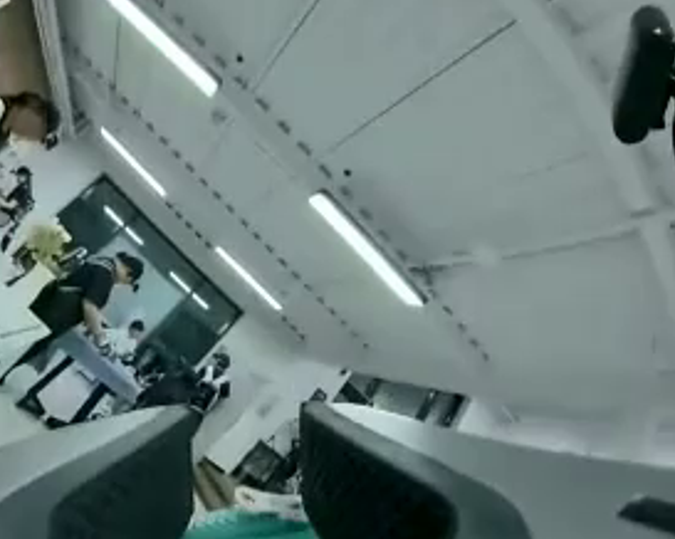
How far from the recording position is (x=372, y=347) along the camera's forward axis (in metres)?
5.23

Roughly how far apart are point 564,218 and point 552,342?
4.279 ft

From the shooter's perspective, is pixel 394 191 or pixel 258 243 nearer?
pixel 394 191

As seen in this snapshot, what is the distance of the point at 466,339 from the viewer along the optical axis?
3.61 m

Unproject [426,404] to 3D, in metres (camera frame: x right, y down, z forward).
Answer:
(1.733, 2.563, 7.165)

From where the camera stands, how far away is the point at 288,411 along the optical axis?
5.97m

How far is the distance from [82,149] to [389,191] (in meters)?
4.51

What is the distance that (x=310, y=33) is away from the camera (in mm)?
1961

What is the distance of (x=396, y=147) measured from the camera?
7.699 feet

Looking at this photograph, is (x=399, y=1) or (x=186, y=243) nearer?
(x=399, y=1)

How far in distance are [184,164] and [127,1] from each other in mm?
2482

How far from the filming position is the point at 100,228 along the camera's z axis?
4564mm

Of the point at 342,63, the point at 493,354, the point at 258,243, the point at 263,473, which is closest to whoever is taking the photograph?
the point at 342,63

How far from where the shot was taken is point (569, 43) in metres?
1.25

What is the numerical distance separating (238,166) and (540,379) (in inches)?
140.74

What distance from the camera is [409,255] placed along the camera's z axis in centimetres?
317.6

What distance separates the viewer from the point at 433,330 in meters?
3.63

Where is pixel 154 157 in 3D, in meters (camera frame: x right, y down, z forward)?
(-2.248, -1.395, 4.118)

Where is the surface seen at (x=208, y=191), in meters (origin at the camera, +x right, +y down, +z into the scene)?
(-1.584, -0.966, 4.375)

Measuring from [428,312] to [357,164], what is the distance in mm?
1503

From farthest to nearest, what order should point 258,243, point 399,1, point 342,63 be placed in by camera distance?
point 258,243
point 342,63
point 399,1

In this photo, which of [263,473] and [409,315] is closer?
[409,315]

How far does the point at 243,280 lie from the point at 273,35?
12.382 ft
